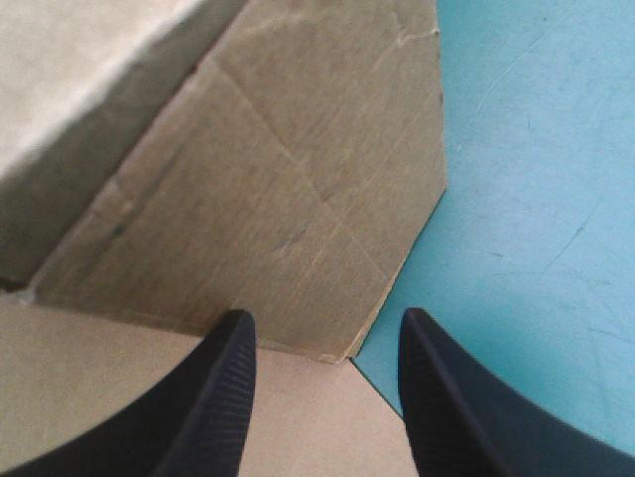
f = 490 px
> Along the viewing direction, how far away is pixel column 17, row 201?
I'd estimate 0.066 metres.
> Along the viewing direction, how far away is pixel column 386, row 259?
I'd estimate 0.209 metres.
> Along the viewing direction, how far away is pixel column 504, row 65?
I'd estimate 0.253 metres.
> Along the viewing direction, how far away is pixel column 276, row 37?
I'd estimate 0.084 metres.
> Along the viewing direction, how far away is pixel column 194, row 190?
I'd estimate 0.089 metres.
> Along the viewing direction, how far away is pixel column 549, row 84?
I'd estimate 0.244 metres.
